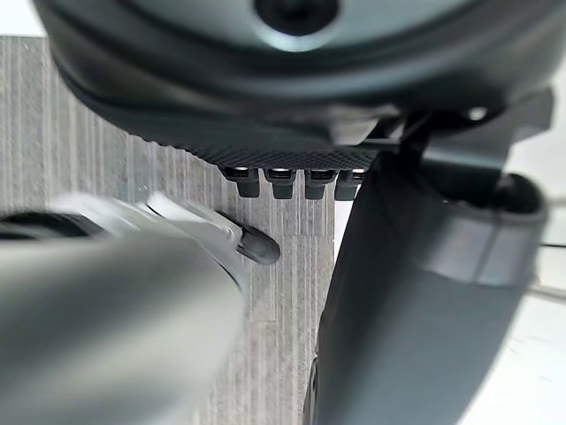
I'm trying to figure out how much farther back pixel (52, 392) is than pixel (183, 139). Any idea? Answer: roughly 0.034 meters
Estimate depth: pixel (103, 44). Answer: roughly 0.041 meters
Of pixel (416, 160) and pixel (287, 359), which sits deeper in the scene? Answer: pixel (287, 359)
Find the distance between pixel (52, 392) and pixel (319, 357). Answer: roughly 0.106 meters
